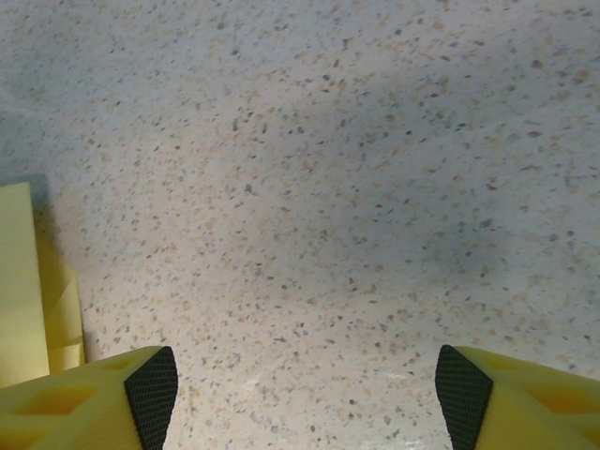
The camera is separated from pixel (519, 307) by 4.9 inches.
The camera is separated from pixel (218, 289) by 6.7 inches.
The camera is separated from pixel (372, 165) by 5.8 inches.
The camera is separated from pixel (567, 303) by 4.7 inches.
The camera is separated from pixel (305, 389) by 6.0 inches.
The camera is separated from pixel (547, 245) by 4.8 inches.
